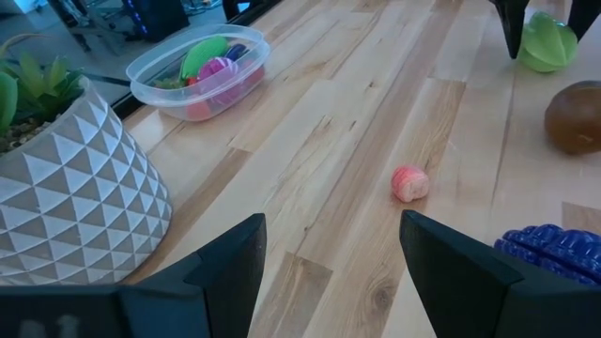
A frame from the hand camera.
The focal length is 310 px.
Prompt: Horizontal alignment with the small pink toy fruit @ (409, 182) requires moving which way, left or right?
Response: In the photo, the small pink toy fruit @ (409, 182) is found to the right of the gripper.

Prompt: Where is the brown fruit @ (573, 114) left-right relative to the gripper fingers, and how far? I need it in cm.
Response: Measured left/right from the fingertips, the brown fruit @ (573, 114) sits 19.2 cm right.

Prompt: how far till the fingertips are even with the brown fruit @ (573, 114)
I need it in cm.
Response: In the pointing direction, the distance still to close between the jaws and the brown fruit @ (573, 114) is 13.2 cm.

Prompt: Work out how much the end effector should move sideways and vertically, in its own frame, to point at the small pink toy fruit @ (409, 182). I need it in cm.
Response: The sideways and vertical offset from the gripper's axis to the small pink toy fruit @ (409, 182) is 7.0 cm right and 3.1 cm down.

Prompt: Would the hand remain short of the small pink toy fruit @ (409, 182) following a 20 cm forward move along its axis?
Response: no

